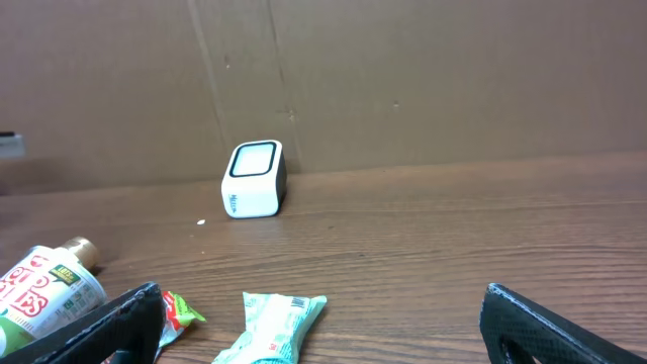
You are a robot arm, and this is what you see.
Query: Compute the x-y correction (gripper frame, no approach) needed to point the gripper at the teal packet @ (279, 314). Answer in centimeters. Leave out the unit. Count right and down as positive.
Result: (-3.7, 15.7)
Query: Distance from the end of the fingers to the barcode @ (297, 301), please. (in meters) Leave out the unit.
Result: 0.221
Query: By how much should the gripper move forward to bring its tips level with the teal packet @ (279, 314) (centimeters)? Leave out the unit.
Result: 14.2
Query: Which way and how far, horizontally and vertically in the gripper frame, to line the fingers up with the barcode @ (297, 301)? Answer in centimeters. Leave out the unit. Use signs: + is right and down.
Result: (-2.2, 15.5)
